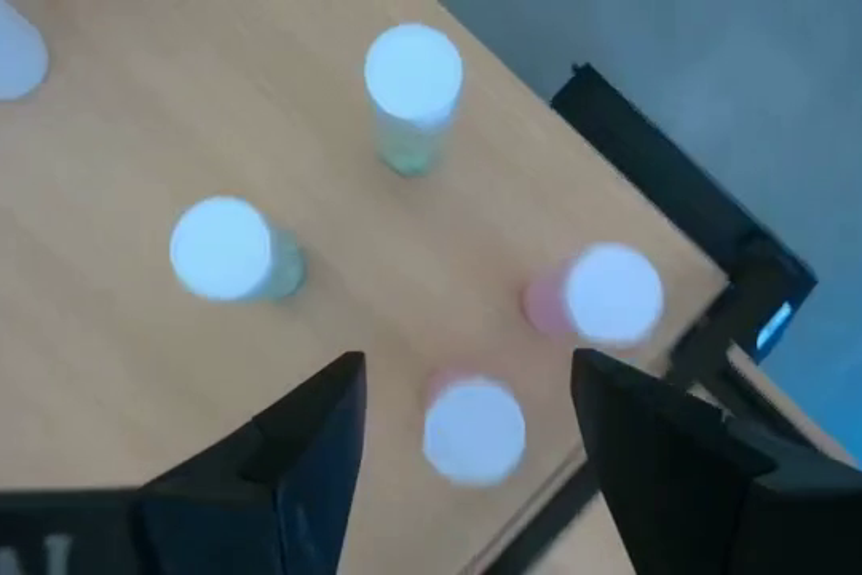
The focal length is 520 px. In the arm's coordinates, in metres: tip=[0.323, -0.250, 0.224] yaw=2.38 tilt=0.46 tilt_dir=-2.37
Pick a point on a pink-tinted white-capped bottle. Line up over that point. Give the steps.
Pink-tinted white-capped bottle: pixel (476, 430)
Going straight down, the gripper lands at: (449, 356)
Gap right in the picture ≈ 0.003 m
Gap up in the picture ≈ -0.016 m
Picture right, in the arm's axes = (cos(yaw), sin(yaw)) = (cos(2.38), sin(2.38)) = (-0.724, 0.690)
Picture up, in the arm's axes = (-sin(yaw), cos(yaw)) = (-0.690, -0.724)
Move = gap right × picture right + gap up × picture up = 0.003 × (-0.724, 0.690) + (-0.016) × (-0.690, -0.724) = (0.009, 0.014) m
Target = tip + move = (0.323, -0.250) + (0.009, 0.014) = (0.332, -0.236) m
Distance to move = √(0.009² + 0.014²) = 0.017 m
Lined up before moving (within 0.02 m)? 0.017 < 0.02, so yes
